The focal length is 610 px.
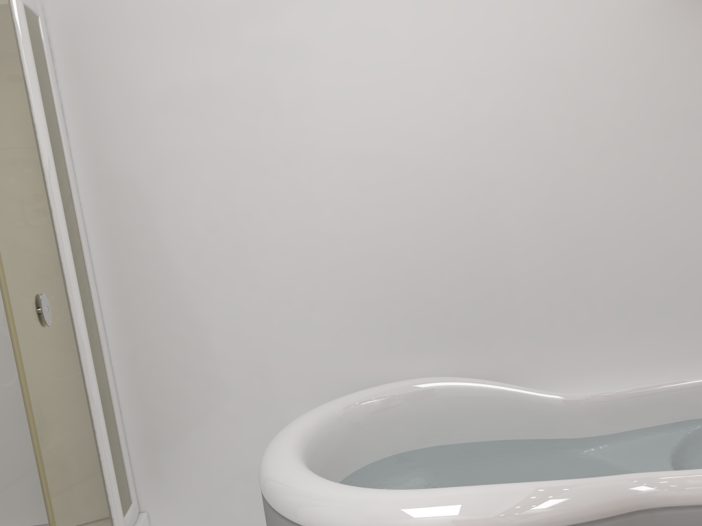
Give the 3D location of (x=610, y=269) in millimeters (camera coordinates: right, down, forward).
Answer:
(934, 23, 2188)

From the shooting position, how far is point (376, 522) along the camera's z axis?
1282 millimetres

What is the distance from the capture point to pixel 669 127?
2.13m

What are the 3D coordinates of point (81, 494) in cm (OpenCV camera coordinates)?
(-88, 76, 198)

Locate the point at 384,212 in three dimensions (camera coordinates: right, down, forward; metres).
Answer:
(0.12, -0.18, 2.22)

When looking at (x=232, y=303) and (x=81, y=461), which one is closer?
(x=81, y=461)

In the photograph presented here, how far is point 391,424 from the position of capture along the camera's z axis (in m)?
2.10

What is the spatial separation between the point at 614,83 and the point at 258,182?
4.31 feet

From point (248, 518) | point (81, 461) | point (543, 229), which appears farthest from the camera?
point (248, 518)

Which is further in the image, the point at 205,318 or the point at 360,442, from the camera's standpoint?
the point at 205,318

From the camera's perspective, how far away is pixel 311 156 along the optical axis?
222 cm

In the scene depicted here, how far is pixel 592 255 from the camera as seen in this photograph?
7.18ft

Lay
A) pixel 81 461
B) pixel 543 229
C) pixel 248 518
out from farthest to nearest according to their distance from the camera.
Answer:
pixel 248 518 → pixel 543 229 → pixel 81 461

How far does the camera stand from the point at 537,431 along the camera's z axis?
2.02 metres

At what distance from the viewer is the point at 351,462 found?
78.4 inches

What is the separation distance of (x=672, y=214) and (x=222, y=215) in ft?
5.32

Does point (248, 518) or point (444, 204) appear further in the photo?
point (248, 518)

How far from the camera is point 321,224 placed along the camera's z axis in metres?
2.24

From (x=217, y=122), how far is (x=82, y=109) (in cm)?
51

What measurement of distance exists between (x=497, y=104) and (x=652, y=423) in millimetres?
1193

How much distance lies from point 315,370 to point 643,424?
1134 millimetres

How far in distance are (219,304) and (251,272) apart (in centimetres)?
17

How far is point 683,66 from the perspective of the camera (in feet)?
6.91
